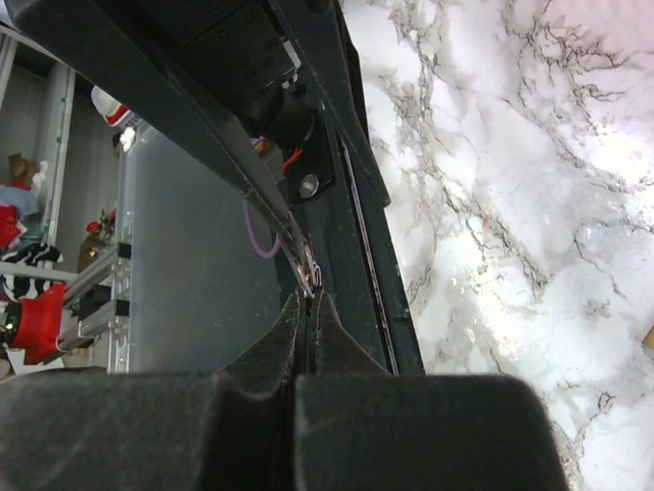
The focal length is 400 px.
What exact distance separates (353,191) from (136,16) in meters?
0.34

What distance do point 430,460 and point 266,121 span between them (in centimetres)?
45.9

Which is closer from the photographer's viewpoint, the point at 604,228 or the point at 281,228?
the point at 281,228

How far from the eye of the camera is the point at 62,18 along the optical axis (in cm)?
10.7

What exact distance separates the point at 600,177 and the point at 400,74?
0.777ft

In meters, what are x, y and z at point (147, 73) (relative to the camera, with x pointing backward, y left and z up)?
(-0.125, 0.057, 0.055)

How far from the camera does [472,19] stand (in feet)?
1.30

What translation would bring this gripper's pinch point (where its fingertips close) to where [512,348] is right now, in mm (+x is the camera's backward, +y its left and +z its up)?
(-159, -147, -58)

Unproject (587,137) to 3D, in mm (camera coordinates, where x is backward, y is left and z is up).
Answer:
(-307, -199, 85)

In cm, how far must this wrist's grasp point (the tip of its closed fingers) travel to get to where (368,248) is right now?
27.7

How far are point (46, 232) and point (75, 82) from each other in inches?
41.66

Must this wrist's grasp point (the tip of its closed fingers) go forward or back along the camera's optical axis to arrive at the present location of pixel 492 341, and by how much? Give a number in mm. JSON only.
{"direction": "forward", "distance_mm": 170}

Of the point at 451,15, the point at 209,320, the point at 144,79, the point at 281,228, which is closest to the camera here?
the point at 144,79

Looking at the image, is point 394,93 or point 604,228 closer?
point 604,228

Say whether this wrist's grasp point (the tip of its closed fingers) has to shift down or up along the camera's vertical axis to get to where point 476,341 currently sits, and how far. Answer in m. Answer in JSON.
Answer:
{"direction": "down", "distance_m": 0.057}

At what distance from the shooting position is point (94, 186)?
8.043 feet

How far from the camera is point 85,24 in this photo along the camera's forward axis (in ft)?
0.36

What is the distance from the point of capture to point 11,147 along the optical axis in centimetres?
219.0

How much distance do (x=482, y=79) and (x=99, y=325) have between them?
2.505 ft

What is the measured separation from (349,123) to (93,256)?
7.601 ft

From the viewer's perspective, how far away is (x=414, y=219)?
15.37 inches

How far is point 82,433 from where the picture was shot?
3.1cm

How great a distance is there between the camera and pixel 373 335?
392 mm

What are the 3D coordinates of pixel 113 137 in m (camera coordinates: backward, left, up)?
(-2.705, 1.467, 0.748)

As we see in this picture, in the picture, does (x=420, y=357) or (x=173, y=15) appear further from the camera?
(x=420, y=357)

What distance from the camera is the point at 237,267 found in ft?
1.81

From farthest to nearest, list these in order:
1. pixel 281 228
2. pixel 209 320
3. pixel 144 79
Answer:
pixel 209 320 → pixel 281 228 → pixel 144 79
